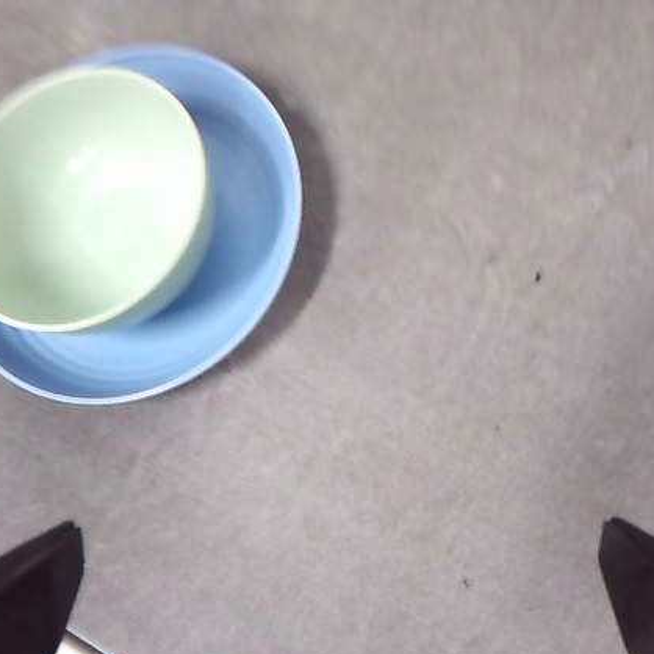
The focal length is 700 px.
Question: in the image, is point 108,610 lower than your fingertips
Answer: Yes

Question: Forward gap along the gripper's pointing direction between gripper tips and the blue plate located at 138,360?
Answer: 24.3 centimetres

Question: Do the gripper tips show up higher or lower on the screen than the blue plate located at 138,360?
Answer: Lower

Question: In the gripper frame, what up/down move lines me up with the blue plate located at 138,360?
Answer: Down: 5.5 centimetres

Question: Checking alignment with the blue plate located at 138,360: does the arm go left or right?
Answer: Left

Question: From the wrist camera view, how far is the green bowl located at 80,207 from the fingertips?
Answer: 33.6 centimetres

